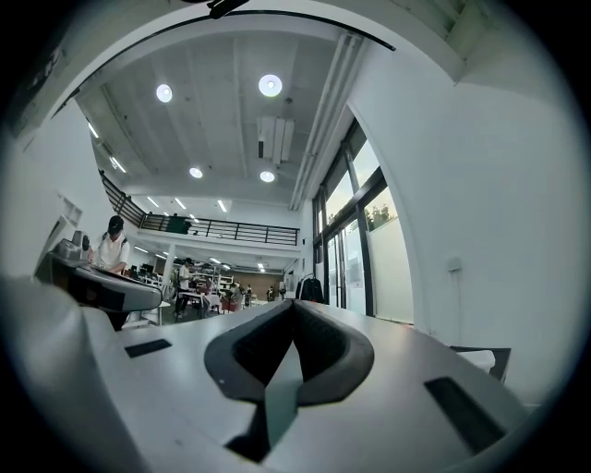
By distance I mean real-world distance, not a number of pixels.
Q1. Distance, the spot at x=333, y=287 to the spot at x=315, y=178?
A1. 11.0 ft

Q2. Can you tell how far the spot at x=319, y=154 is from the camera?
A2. 12.4 ft

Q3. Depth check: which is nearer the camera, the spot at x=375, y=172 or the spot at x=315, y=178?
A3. the spot at x=375, y=172

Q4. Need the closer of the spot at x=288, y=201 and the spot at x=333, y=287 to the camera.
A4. the spot at x=333, y=287

